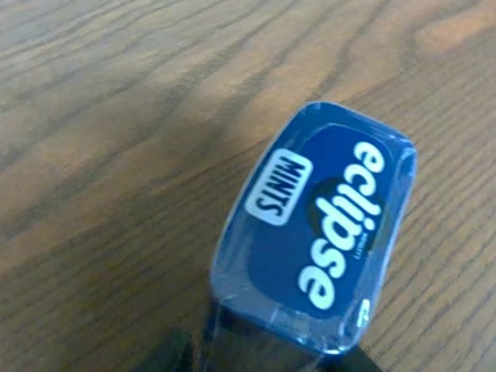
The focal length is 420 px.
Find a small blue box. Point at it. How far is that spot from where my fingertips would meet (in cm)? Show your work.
Where the fingertips would meet: at (249, 360), depth ≈ 9.5 cm
Small blue box: at (309, 233), depth ≈ 5.7 cm
Ahead = object depth - fingertip depth = 5.7 - 9.5 = -3.8 cm
Right of the fingertips ≈ 0.8 cm
Down from the fingertips ≈ -3.1 cm
Straight-line distance = sqrt(ahead^2 + right^2 + down^2) = sqrt((-3.8)^2 + 0.8^2 + (-3.1)^2) = 5.0 cm
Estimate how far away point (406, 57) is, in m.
0.197
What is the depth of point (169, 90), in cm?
16.9
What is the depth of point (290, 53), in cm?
18.9
